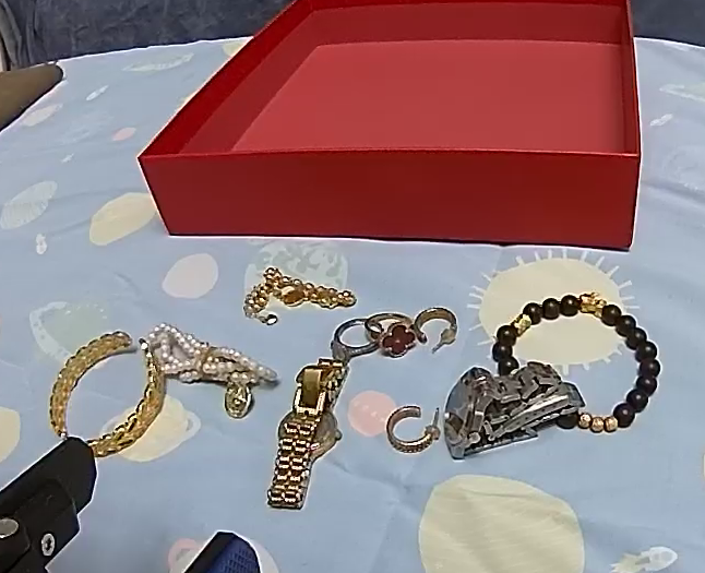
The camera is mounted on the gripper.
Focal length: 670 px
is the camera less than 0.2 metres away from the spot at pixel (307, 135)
no
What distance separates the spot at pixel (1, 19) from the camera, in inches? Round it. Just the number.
45
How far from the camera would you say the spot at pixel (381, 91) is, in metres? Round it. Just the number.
0.43
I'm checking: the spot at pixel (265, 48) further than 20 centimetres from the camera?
yes
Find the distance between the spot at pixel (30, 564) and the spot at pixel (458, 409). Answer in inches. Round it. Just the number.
6
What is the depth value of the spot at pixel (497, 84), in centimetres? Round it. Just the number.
41
